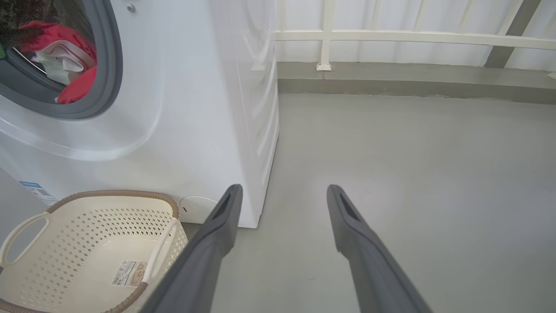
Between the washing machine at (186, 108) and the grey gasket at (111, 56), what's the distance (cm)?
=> 11 centimetres
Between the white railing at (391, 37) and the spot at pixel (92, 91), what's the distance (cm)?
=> 114 centimetres
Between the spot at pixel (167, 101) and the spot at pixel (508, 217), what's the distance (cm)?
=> 79 centimetres
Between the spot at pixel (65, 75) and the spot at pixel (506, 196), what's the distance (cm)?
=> 105 centimetres
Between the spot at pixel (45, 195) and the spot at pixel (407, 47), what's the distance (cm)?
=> 153 centimetres
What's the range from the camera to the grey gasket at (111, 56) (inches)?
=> 11 inches
